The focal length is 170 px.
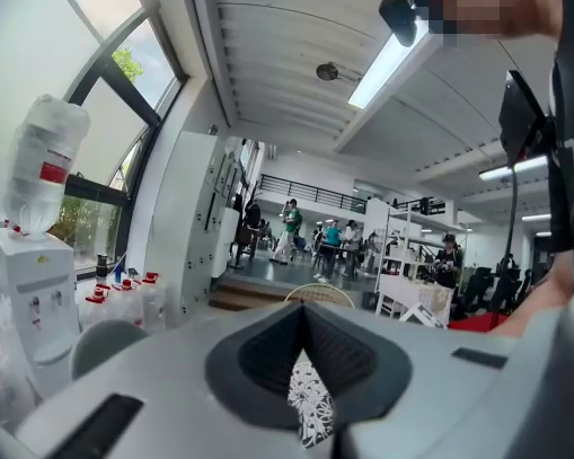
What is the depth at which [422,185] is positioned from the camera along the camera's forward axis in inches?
113.51

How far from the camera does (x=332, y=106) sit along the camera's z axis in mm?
1861

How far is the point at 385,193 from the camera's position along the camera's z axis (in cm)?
414.7

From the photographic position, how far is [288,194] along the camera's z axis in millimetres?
4160

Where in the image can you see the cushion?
(312,408)

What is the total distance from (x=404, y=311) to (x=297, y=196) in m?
3.324

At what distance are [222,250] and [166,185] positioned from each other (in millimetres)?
1163

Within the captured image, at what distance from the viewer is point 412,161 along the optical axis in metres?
2.519

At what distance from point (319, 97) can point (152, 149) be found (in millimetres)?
1975

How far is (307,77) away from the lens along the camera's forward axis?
1477 millimetres

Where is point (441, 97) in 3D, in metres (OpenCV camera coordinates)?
(1.650, -1.425, 1.090)

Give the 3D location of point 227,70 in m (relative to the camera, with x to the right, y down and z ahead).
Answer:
(-0.769, -1.878, 1.518)

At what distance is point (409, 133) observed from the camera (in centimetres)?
186.0

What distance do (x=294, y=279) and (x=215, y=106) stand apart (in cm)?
306.1

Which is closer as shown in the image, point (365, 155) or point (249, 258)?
point (365, 155)

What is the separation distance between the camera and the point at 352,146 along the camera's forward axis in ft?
8.603

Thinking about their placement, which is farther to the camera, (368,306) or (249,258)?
(249,258)

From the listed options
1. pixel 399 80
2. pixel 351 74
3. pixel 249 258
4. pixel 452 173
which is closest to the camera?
pixel 399 80
